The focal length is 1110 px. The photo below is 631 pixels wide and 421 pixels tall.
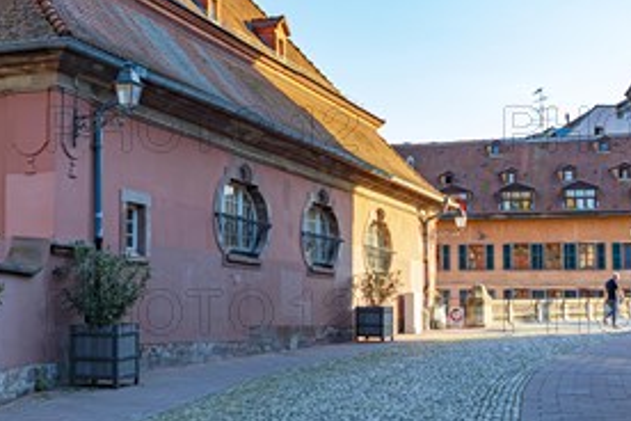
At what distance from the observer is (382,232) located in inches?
1258

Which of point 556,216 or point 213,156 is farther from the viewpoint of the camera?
point 556,216

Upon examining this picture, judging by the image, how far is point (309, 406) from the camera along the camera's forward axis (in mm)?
12750

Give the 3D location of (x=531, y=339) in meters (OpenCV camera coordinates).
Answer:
(5.50, 3.29, 28.53)

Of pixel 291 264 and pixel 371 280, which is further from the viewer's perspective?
pixel 371 280

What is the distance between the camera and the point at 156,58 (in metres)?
18.4

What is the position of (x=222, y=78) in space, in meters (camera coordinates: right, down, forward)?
(-1.83, -2.60, 21.78)

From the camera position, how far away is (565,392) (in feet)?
48.1

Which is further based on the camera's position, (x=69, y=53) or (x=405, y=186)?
(x=405, y=186)

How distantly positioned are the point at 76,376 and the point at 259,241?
8616 millimetres

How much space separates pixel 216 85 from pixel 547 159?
4398 centimetres

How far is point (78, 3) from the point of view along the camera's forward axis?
56.4 feet

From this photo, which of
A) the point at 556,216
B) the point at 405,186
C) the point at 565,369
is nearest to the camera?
the point at 565,369

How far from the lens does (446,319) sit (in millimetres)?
38949

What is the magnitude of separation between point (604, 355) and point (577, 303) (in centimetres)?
2256

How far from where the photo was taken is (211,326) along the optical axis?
19.7 m

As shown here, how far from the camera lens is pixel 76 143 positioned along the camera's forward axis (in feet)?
51.3

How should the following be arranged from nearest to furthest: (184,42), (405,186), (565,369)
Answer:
(565,369)
(184,42)
(405,186)

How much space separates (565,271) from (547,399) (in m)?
47.3

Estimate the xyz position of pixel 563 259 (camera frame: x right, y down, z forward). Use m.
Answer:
(13.31, 2.63, 60.09)

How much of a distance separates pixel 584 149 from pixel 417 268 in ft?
93.6

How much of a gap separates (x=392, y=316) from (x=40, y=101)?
14964 mm

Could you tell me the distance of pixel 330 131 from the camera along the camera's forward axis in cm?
2870
